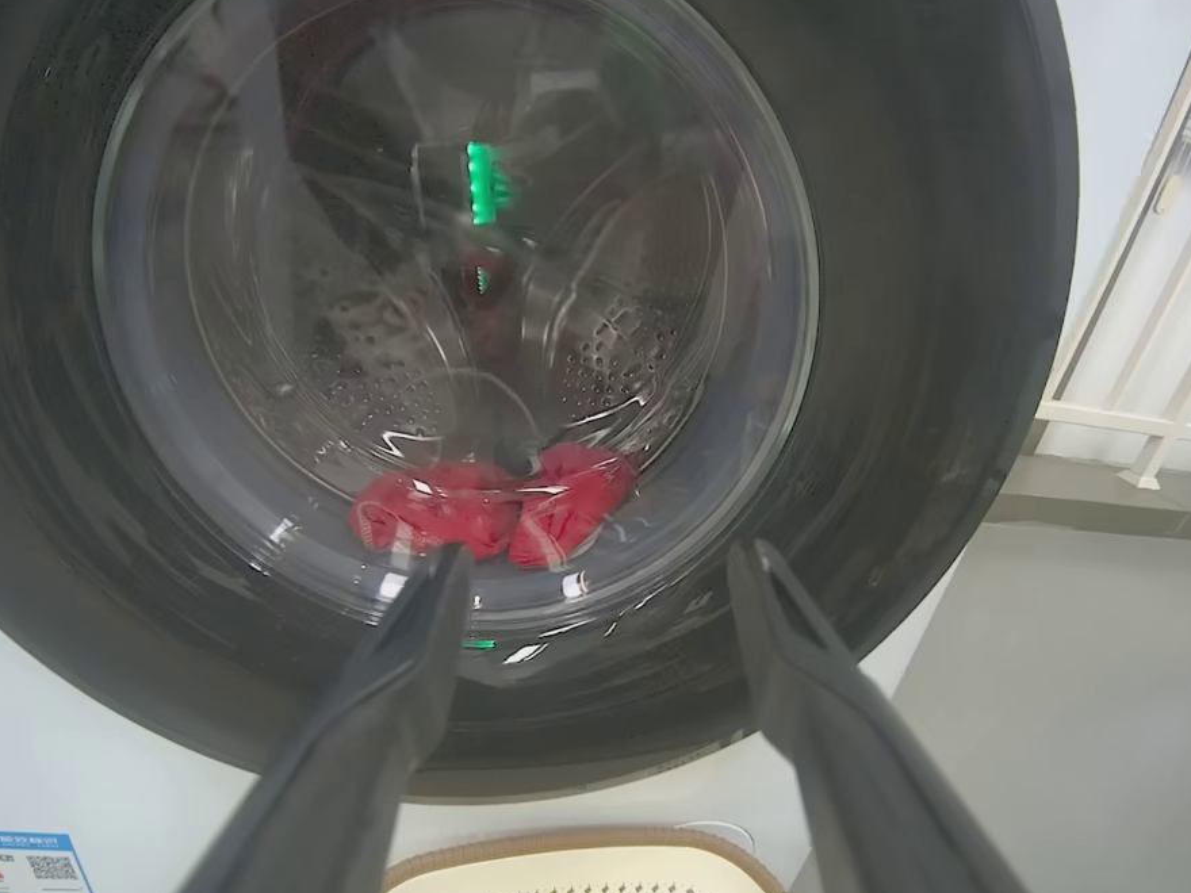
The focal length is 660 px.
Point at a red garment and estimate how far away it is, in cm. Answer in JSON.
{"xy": [590, 472], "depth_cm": 40.8}
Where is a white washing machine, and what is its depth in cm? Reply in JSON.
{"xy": [217, 249], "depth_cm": 30.6}
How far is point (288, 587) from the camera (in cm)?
34.2
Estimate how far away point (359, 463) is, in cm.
38.5
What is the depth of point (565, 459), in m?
0.405
